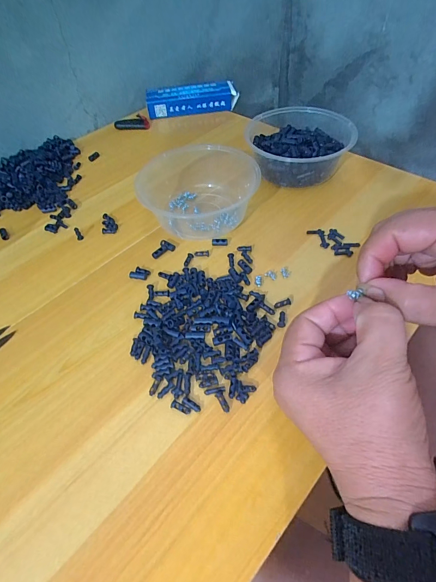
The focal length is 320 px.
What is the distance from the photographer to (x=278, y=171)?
16.04 inches

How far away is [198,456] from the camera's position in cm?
23.9

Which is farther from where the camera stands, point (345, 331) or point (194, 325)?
point (194, 325)

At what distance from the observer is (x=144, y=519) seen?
8.51 inches

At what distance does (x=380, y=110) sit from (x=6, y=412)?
0.902 meters

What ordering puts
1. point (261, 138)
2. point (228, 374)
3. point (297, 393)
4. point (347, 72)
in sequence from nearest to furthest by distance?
point (297, 393), point (228, 374), point (261, 138), point (347, 72)

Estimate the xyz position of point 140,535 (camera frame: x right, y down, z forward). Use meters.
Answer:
(-0.052, 0.162, 0.211)

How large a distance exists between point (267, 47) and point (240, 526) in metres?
0.901

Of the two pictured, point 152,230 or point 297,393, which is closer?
point 297,393

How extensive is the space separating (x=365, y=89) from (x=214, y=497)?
0.869 m

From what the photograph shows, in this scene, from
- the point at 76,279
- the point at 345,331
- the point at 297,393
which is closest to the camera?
the point at 297,393

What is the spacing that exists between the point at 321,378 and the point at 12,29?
571 mm

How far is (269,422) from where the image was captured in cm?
25.1

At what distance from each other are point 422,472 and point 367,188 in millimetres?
376

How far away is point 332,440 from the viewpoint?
157mm

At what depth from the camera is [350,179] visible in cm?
43.6

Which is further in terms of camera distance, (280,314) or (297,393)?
(280,314)

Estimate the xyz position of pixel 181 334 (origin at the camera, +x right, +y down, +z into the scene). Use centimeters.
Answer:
(-3.4, 4.1, 29.6)

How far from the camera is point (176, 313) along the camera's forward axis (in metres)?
0.312

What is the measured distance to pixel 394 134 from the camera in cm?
76.3

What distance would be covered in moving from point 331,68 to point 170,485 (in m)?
0.911

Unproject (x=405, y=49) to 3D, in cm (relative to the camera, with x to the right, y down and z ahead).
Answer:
(39.3, -50.5, 66.6)

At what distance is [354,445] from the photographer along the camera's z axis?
0.491ft
